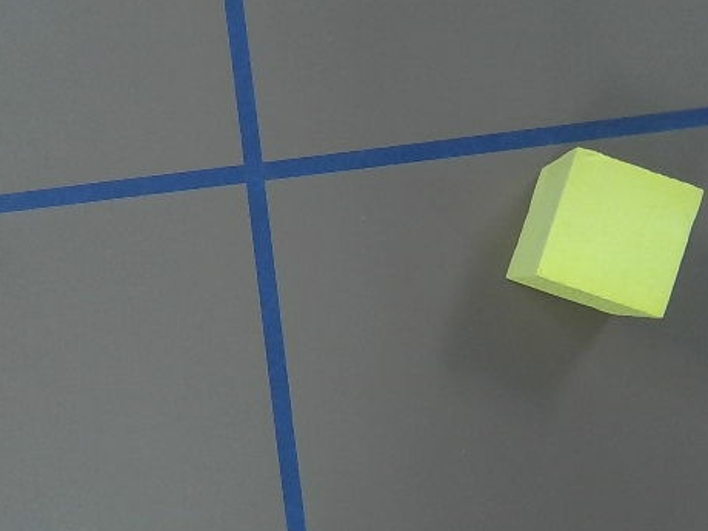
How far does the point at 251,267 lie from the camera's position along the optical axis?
0.384m

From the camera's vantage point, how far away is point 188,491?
1.248ft

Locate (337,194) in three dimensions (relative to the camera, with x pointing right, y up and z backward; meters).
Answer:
(-0.009, 0.038, -0.386)

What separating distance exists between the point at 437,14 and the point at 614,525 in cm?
29.0

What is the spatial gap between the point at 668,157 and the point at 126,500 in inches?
13.57

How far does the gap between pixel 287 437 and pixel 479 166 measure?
17.9cm

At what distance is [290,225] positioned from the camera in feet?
1.262

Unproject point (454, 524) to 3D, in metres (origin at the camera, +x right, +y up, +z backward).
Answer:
(0.054, -0.138, -0.384)

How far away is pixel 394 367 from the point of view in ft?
1.262

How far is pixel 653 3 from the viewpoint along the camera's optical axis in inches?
15.45

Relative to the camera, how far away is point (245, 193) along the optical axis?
38.4cm

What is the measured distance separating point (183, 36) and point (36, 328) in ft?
0.583

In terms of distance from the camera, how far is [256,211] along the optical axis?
38.4cm

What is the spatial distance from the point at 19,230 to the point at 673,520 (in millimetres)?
384

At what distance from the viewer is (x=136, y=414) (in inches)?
14.98

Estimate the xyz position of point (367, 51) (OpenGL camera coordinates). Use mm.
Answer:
(7, 116, -388)

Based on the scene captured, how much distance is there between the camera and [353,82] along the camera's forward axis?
38.7 cm

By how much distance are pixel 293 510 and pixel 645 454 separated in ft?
0.625
